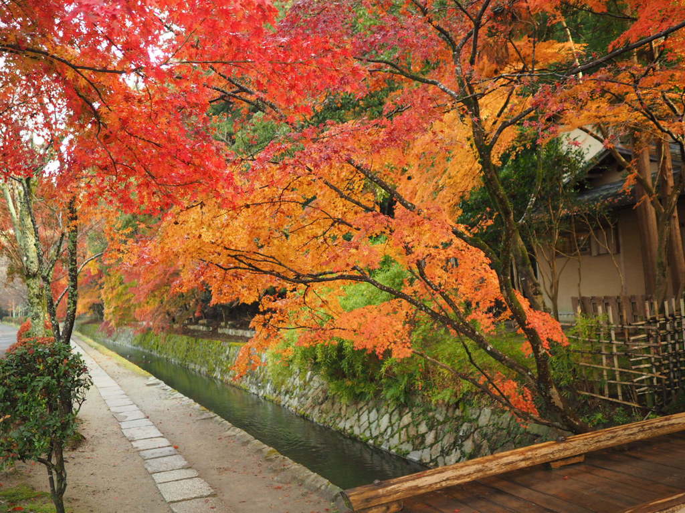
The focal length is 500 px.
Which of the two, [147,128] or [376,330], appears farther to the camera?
[376,330]

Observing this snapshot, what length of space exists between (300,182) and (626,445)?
16.2ft

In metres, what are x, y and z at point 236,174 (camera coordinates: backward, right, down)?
(-6.29, -1.33, -1.04)

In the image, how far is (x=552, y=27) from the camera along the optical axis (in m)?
9.66

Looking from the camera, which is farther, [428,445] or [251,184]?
[428,445]

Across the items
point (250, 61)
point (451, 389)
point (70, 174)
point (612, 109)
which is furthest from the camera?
point (451, 389)

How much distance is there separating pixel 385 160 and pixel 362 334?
320 cm

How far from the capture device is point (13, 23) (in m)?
3.91

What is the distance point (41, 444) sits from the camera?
14.8 ft

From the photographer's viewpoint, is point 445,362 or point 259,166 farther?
point 445,362

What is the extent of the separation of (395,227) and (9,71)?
4310 mm

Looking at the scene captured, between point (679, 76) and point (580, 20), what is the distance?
18.9 feet

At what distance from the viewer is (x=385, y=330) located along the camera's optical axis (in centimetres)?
860

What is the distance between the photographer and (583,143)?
48.1 feet

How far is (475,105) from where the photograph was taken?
19.1 feet

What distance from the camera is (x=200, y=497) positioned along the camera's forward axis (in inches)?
233

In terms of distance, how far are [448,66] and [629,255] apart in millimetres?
8612

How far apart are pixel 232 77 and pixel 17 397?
4601 mm

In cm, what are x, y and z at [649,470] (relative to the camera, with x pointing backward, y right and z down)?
(-489, 301, 210)

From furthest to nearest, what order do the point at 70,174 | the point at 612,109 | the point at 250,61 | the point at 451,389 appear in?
the point at 451,389
the point at 612,109
the point at 70,174
the point at 250,61

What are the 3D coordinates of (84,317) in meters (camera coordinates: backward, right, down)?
(-52.00, -26.82, 6.37)

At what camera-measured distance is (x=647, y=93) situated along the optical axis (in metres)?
7.27

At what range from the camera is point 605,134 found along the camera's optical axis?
898cm
